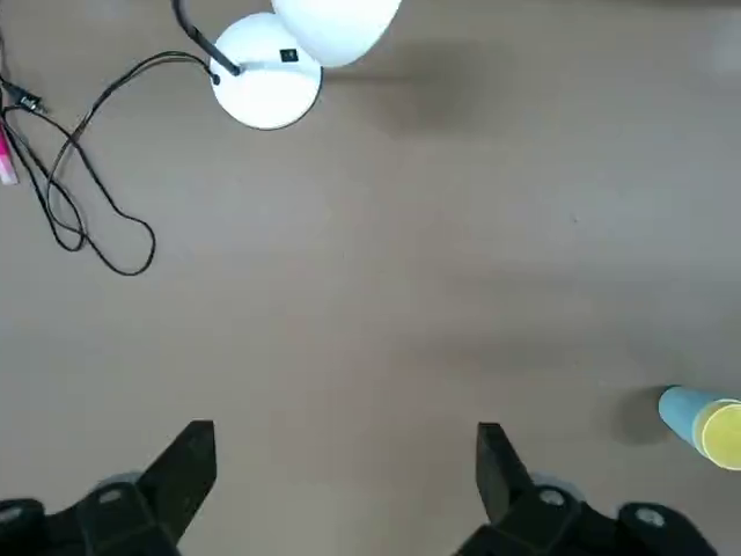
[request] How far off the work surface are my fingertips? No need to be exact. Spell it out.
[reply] four hundred forty-three millimetres
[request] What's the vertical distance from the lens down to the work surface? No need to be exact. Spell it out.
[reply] five hundred ninety-three millimetres
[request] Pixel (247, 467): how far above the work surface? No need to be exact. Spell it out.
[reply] zero millimetres
